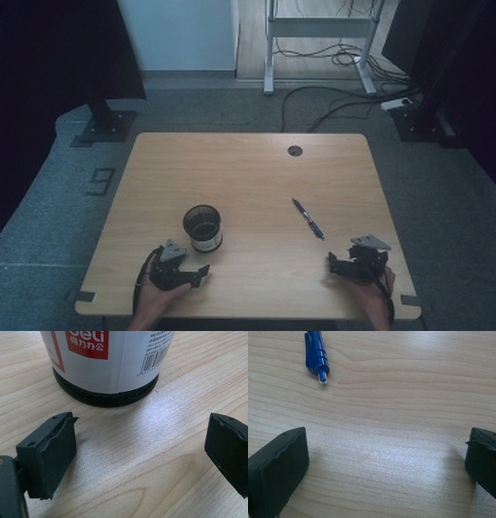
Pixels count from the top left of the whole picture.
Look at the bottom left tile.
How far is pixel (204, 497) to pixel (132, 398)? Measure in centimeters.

~7.6 cm

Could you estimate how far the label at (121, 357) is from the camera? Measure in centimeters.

It's about 8.3 cm away.

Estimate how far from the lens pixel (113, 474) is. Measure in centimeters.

9.9 cm from the camera.

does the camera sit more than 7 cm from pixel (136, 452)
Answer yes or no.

yes

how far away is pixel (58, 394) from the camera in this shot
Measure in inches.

Roughly 4.7 in from the viewpoint.

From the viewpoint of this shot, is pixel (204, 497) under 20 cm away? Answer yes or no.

yes

